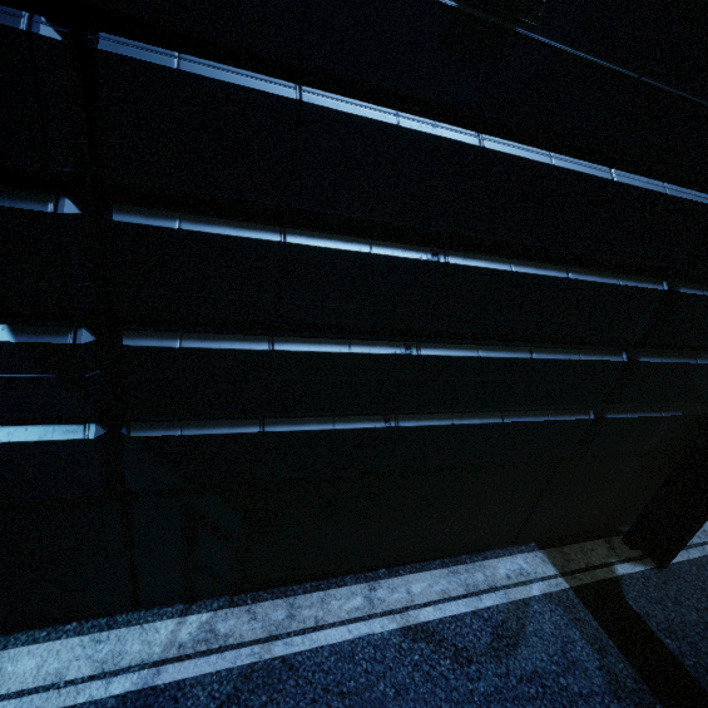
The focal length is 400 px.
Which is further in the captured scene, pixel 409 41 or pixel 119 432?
pixel 119 432

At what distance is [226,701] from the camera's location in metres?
4.37

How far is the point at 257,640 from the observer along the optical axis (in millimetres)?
4976

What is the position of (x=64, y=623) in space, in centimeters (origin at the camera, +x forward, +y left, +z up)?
(474, 351, -327)

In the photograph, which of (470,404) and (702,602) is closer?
(470,404)

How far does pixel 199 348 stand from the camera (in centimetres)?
336

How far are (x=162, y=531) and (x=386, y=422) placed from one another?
111 inches

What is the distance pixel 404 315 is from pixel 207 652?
15.4ft

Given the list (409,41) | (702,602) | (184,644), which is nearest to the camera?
(409,41)

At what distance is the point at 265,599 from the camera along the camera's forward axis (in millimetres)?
5453

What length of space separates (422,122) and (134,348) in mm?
2858

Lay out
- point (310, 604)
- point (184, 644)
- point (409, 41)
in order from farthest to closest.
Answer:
point (310, 604) > point (184, 644) > point (409, 41)

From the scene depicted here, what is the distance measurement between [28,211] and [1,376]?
1287mm

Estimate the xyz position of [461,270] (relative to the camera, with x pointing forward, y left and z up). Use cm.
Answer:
(378, -101, 78)

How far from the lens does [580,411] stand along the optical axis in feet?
18.2

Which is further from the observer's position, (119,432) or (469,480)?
(469,480)

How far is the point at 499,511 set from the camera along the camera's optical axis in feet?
21.1

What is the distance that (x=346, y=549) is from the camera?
5675 mm

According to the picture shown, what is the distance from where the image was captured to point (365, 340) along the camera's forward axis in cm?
393

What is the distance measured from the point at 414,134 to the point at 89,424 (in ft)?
11.8

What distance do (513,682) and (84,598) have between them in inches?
215

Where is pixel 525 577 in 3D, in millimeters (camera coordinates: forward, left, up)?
(6615, -2874, -3741)

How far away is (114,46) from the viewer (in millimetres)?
2371
